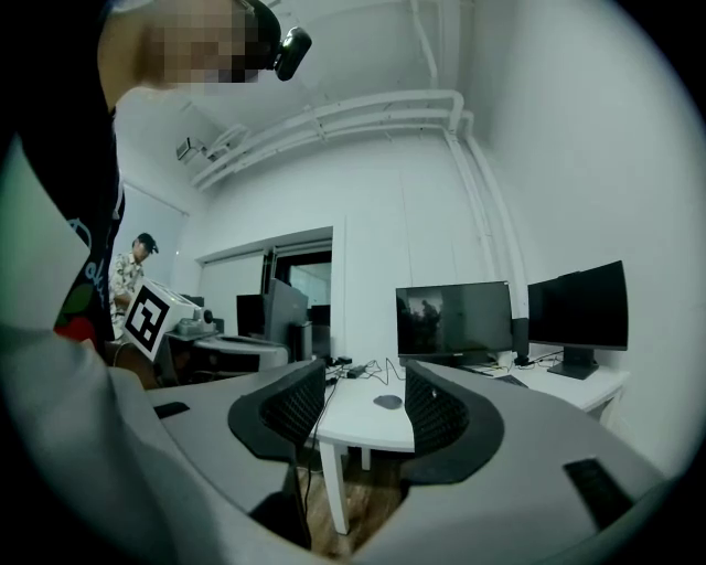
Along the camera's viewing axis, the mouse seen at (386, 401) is 51.7 centimeters out.
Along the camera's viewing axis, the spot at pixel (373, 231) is 119.2 centimeters out.
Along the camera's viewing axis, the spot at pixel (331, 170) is 141.5 centimeters out.
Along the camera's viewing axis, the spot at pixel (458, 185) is 110.5 centimeters out.
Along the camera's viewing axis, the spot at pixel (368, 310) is 109.1 centimeters out.
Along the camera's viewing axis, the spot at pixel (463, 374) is 8.0 centimeters out.
